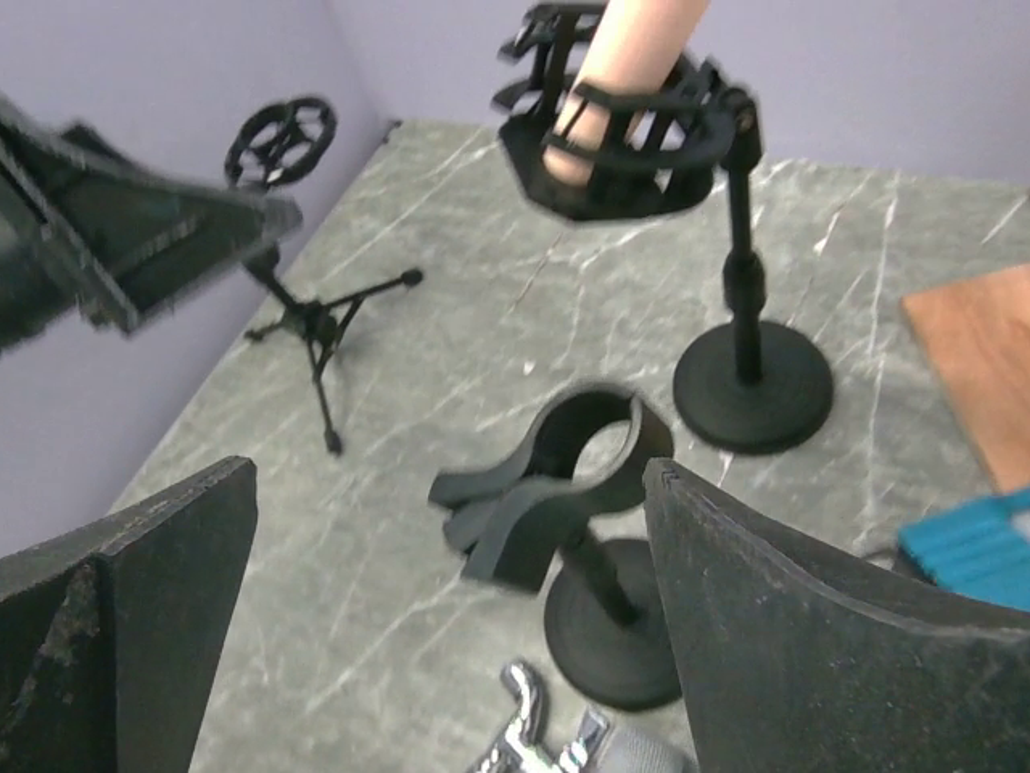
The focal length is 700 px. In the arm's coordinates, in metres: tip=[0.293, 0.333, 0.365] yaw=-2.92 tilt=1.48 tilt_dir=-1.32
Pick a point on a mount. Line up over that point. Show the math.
Mount: pixel (615, 140)
Spot straight below the gripper: (673, 725)
Error right in the picture ≈ 0.044 m, ignoring height (the point only appears left of the landing spot because of the viewpoint)
Error up in the picture ≈ 0.155 m
Picture right, in the arm's axes = (cos(yaw), sin(yaw)) = (cos(-2.92), sin(-2.92)) = (-0.976, -0.220)
Picture up, in the arm's axes = (-sin(yaw), cos(yaw)) = (0.220, -0.976)
Move = error right * picture right + error up * picture up = 0.044 * (-0.976, -0.220) + 0.155 * (0.220, -0.976) = (-0.009, -0.161) m
Goal = tip + move = (0.293, 0.333) + (-0.009, -0.161) = (0.284, 0.172) m
Distance to move = sqrt((-0.009)^2 + (-0.161)^2) = 0.161 m
Lined up before the move (within 0.02 m)? 0.161 >= 0.02, so no
